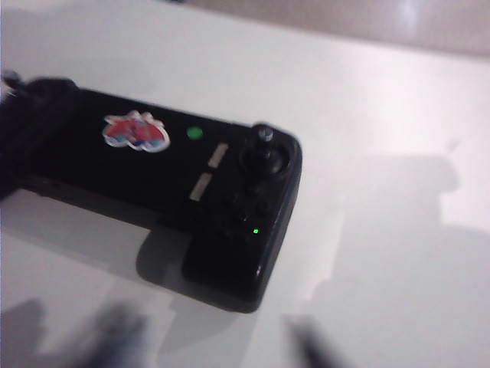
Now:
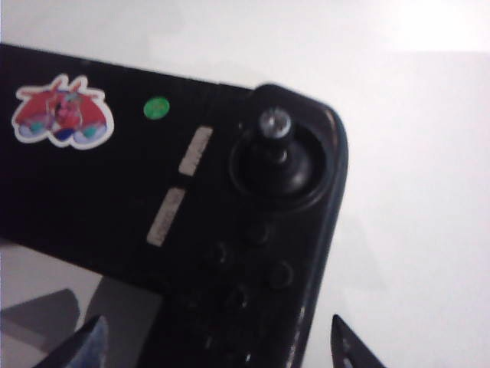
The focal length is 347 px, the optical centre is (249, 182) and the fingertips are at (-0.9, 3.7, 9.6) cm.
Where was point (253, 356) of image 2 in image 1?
[249, 238]
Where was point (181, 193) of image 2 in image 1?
[209, 175]
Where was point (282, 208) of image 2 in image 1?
[266, 179]
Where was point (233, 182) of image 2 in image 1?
[242, 165]
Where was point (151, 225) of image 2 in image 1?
[192, 191]
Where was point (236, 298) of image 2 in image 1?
[241, 215]
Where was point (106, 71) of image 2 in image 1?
[163, 112]
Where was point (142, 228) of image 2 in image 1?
[186, 192]
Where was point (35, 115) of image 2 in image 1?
[118, 131]
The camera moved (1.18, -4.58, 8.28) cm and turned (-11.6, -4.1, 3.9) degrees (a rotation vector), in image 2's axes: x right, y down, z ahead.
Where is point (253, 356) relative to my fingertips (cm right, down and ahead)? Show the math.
In image 1: (249, 238)
Lens distortion: small
Corrected for the turn = (249, 238) rotated by (11.6, 4.1, -3.9) degrees = (275, 166)
Parallax in y = 166 - 356 = -190 px
Pixels from centre = 166 - 182 = -16 px
Depth = (focal length × move down - pixels from centre × move ahead) / parallax = (347 × (-4.58) - (-16) × 8.28) / (-190) = (-1589.26 - (-132.48)) / (-190) = -1456.78 / (-190) = 7.7 cm
Right of the camera = (x - centre x) × depth / focal length = (253 - 249) × 7.7 / 347 = 0.1 cm
Down from the camera = (y - centre y) × depth / focal length = (356 - 182) × 7.7 / 347 = 3.9 cm
Offset = (right, down, depth) - fingertips = (0.1, 3.9, 7.7) - (-0.9, 3.7, 9.6) = (1.0, 0.2, -1.9) cm
Between the fingers? yes
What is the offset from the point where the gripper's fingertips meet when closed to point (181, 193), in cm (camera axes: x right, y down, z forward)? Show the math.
In image 1: (209, 175)
Lens distortion: small
Corrected for the turn = (209, 175) rotated by (11.6, 4.1, -3.9) degrees = (231, 106)
Parallax in y = 106 - 193 = -87 px
Pixels from centre = 106 - 182 = -76 px
Depth = (focal length × move down - pixels from centre × move ahead) / parallax = (347 × (-4.58) - (-76) × 8.28) / (-87) = (-1589.26 - (-629.28)) / (-87) = -959.98 / (-87) = 11.0 cm
Right of the camera = (x - centre x) × depth / focal length = (181 - 249) × 11.0 / 347 = -2.2 cm
Down from the camera = (y - centre y) × depth / focal length = (193 - 182) × 11.0 / 347 = 0.3 cm
Offset = (right, down, depth) - fingertips = (-2.2, 0.3, 11.0) - (-0.9, 3.7, 9.6) = (-1.3, -3.4, 1.4) cm
Between the fingers? no
